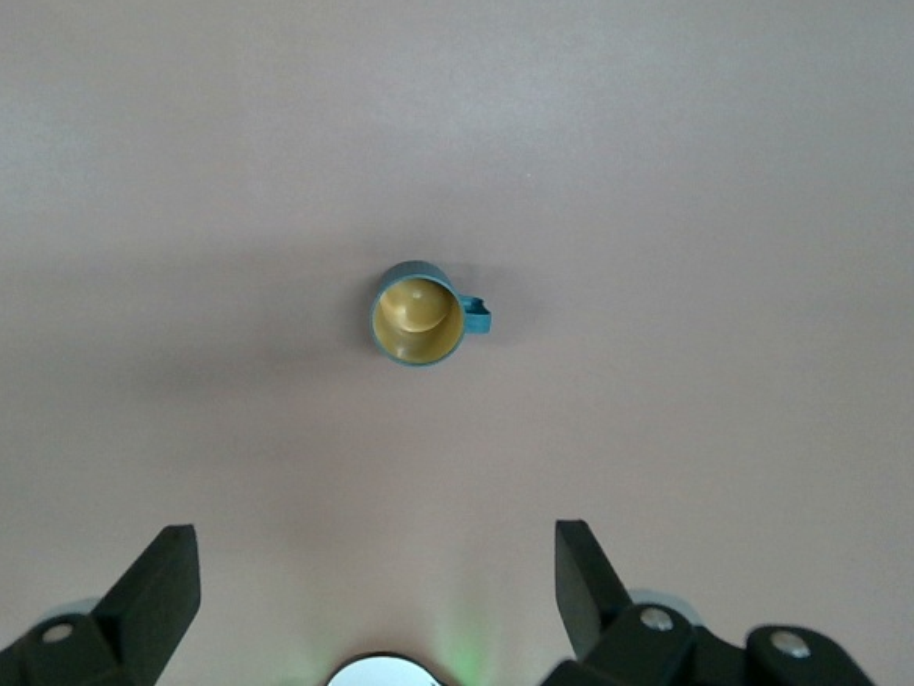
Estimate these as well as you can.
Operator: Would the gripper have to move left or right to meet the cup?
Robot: Right
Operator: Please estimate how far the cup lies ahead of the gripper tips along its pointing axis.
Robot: 43.9cm
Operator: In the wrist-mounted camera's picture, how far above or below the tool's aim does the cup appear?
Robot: 0.3cm up
